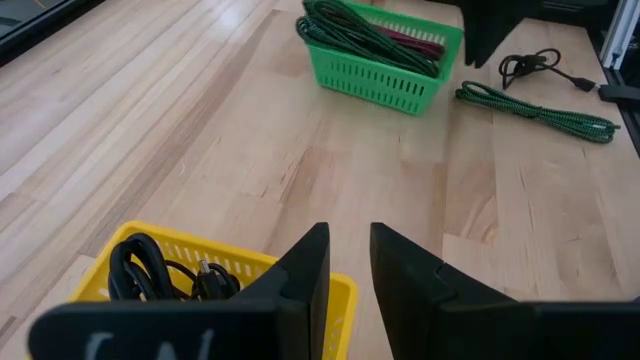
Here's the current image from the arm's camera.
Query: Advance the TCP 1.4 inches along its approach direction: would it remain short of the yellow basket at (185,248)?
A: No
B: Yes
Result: B
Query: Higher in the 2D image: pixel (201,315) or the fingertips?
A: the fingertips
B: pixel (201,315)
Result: A
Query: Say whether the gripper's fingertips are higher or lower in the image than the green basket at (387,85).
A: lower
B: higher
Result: A
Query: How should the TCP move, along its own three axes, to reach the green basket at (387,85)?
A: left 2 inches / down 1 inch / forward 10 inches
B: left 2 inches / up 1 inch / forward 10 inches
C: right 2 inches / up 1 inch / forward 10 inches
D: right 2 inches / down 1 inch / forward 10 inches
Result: C
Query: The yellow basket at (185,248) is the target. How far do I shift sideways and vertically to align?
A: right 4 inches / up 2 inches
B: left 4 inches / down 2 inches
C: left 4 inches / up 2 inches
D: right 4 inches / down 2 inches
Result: B
